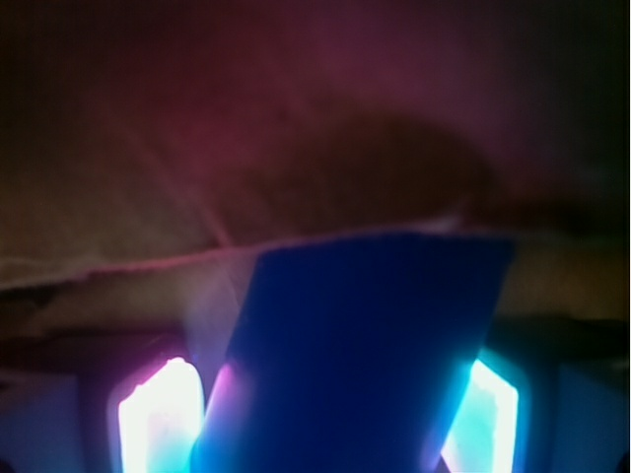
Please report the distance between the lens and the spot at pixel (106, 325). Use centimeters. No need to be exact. 9 centimeters.
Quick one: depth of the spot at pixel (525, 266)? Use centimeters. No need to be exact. 8 centimeters.
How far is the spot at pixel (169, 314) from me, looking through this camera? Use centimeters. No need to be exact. 9 centimeters.
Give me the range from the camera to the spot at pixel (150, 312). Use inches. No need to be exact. 3 inches.
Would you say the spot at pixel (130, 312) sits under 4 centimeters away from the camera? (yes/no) No.
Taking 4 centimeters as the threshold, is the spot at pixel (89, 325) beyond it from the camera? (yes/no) Yes.
